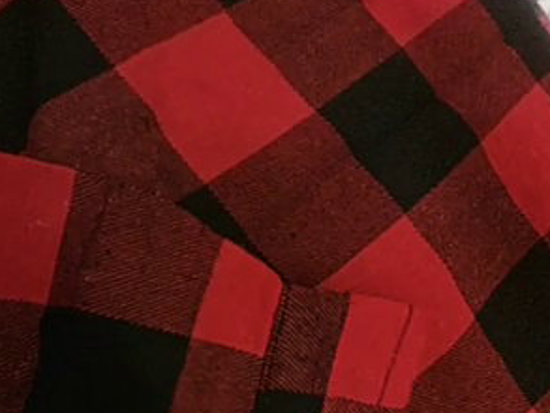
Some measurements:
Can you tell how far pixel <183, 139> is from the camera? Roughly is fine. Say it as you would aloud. sixteen centimetres
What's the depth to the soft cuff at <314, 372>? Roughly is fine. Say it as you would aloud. fifteen centimetres
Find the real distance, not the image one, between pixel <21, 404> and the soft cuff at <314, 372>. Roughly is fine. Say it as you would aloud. seven centimetres
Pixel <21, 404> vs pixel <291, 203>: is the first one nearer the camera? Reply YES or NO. YES
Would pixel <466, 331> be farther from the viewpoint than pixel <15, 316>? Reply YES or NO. YES
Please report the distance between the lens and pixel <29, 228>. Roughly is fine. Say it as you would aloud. fourteen centimetres
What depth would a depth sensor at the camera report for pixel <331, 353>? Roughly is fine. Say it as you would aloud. sixteen centimetres
